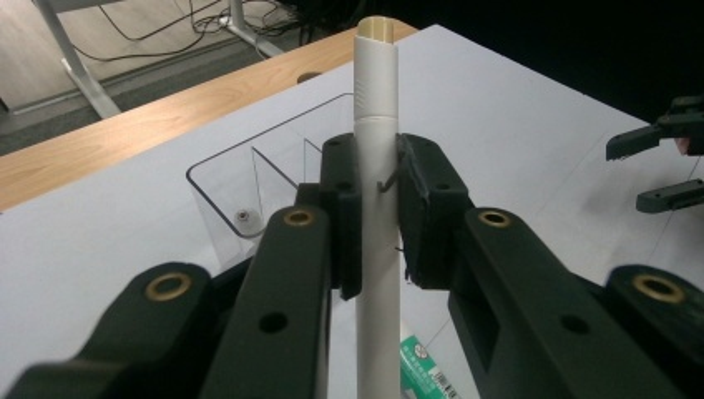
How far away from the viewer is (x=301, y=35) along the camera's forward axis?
1862 millimetres

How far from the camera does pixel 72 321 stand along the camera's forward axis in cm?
23.3

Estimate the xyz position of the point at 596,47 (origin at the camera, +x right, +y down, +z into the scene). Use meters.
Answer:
(0.571, -0.355, 0.834)

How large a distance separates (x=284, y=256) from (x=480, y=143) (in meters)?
0.370

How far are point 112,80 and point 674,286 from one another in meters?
1.823

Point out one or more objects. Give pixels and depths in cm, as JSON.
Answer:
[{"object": "pen", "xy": [377, 150], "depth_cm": 10.4}, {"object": "organizer", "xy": [274, 167], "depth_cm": 21.0}]

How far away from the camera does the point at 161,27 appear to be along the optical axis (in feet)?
5.911

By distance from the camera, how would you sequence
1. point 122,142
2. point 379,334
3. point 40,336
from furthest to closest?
point 122,142
point 40,336
point 379,334

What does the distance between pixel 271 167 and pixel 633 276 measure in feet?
0.586

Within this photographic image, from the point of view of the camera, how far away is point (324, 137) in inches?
10.38

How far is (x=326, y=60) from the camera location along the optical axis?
0.521m

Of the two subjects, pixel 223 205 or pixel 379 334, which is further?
pixel 223 205

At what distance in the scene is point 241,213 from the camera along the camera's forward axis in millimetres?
147

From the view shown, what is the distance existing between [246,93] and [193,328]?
1.422 feet

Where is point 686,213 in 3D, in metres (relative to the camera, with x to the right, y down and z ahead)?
(0.330, 0.014, 0.353)

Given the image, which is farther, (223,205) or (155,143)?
(155,143)

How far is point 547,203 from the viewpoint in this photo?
0.345 m

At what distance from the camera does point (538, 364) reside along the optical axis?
0.051m
